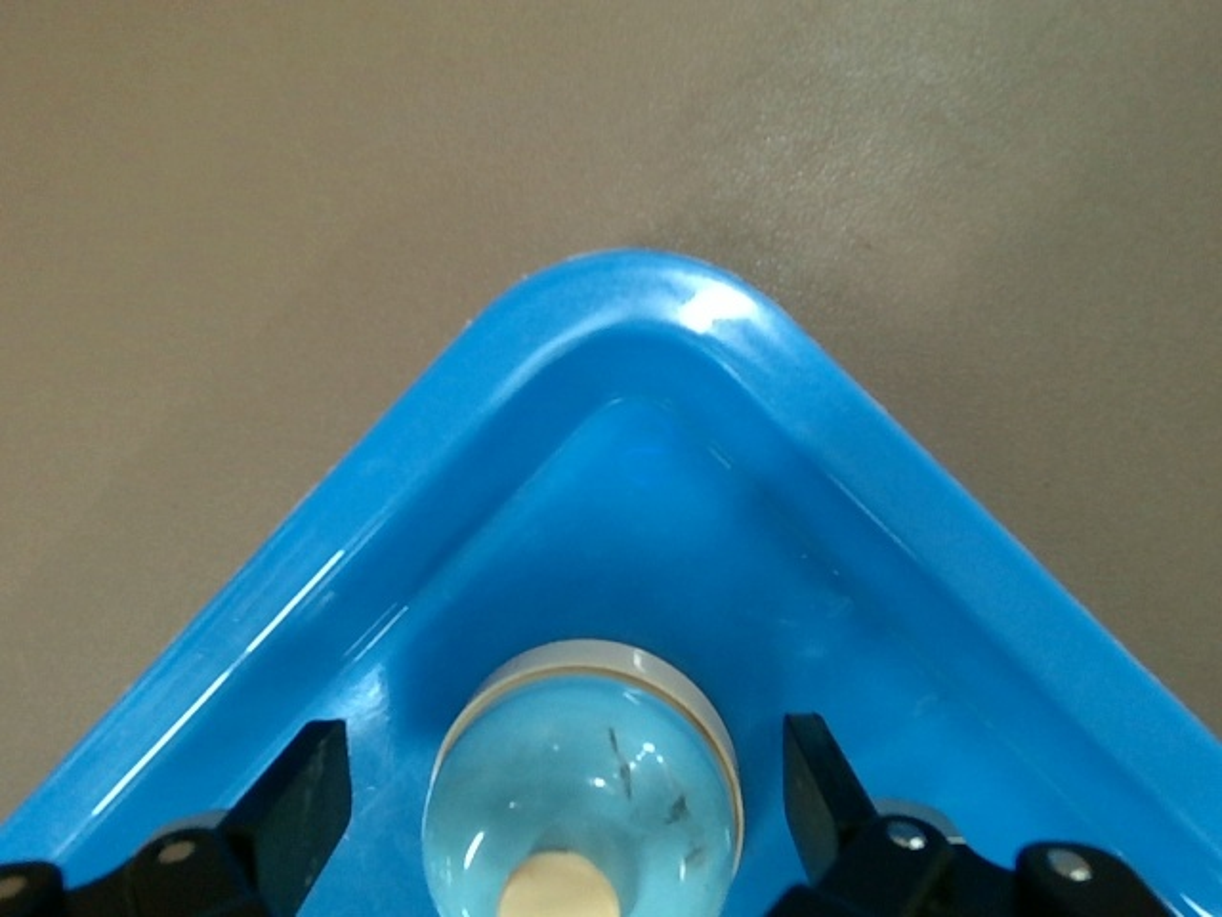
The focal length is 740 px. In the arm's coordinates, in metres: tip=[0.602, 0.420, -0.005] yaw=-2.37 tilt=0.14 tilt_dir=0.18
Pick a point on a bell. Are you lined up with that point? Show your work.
Bell: pixel (583, 765)
Spot straight below the gripper: (566, 730)
Gap right in the picture: about 0.009 m
Gap up in the picture: about 0.008 m (measured in the arm's xy plane; from this camera angle, the point appears below the landing spot)
Picture right, in the arm's axes = (cos(yaw), sin(yaw)) = (cos(-2.37), sin(-2.37)) = (-0.717, -0.697)
Picture up, in the arm's axes = (-sin(yaw), cos(yaw)) = (0.697, -0.717)
Move = gap right * picture right + gap up * picture up = 0.009 * (-0.717, -0.697) + 0.008 * (0.697, -0.717) = (-0.001, -0.012) m
Goal = tip + move = (0.602, 0.420) + (-0.001, -0.012) = (0.601, 0.408) m
Length of the move = sqrt((-0.001)^2 + (-0.012)^2) = 0.012 m
Lined up (within 0.02 m)? 0.012 < 0.02, so yes
